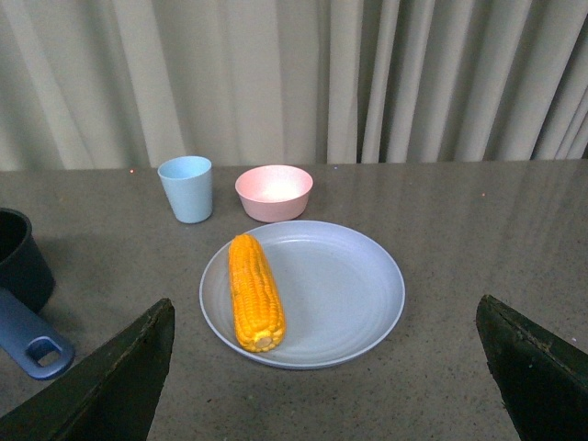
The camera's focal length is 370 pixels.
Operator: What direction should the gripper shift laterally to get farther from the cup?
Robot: Right.
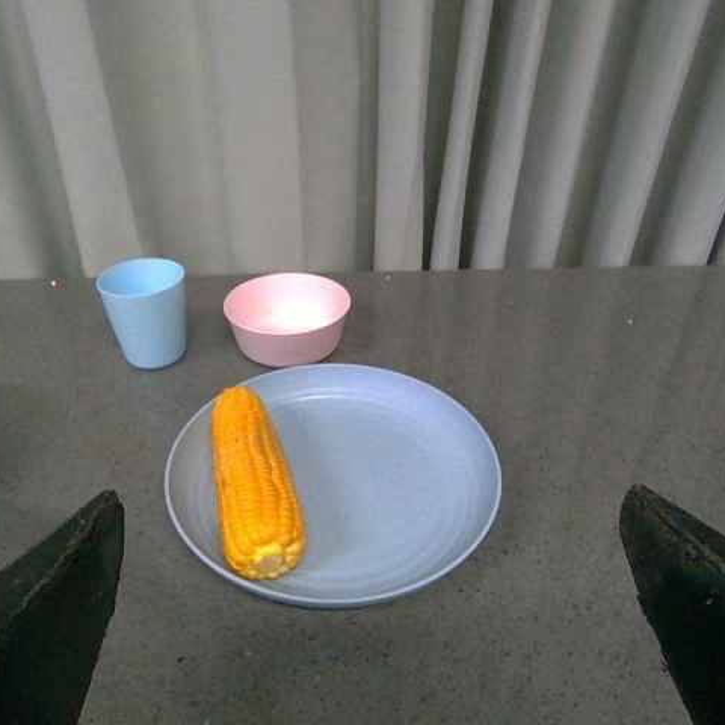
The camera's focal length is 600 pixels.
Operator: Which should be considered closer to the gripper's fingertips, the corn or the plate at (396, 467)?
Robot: The corn.
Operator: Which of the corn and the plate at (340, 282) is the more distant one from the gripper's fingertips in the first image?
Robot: The plate.
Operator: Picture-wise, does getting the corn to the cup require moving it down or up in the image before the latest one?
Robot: Up.
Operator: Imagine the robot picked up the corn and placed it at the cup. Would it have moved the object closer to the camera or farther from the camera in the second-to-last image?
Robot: Farther.
